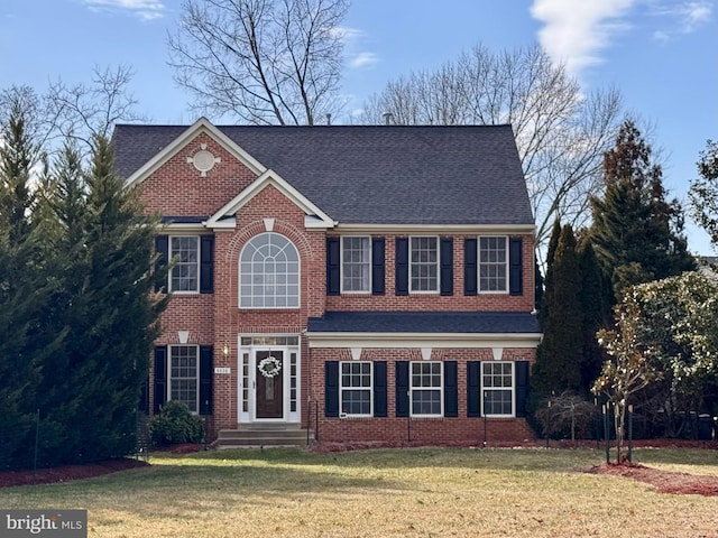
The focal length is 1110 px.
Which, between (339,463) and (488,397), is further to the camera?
(488,397)

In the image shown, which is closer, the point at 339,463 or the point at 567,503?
the point at 567,503

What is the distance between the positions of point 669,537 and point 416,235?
18052 millimetres

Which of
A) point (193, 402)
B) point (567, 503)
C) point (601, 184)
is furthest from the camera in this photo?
point (601, 184)

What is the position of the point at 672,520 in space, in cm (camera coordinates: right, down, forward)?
(429, 344, 1519)

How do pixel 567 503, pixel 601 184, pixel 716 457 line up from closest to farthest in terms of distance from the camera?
pixel 567 503 < pixel 716 457 < pixel 601 184

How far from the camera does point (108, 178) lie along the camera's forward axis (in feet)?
78.6

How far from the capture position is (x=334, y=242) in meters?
30.9

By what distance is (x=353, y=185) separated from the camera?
32.4 metres

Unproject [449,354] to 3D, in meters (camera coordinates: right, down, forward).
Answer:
(2.43, 2.31, 29.84)

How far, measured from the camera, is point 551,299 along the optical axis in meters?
29.7

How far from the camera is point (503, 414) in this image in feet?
97.9

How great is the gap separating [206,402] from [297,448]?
146 inches

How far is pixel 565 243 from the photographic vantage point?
2975cm

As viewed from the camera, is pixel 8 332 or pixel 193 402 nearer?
pixel 8 332

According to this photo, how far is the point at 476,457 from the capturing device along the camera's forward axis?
2480 centimetres

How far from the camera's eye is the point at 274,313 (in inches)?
1191

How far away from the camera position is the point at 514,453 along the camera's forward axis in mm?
25938

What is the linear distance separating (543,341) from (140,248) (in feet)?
36.8

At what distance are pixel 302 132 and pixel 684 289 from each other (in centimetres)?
1515

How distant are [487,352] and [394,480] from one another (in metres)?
9.95

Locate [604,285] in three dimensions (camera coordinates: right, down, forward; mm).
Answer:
(6703, 445, 30375)

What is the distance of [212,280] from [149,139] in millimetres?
5747
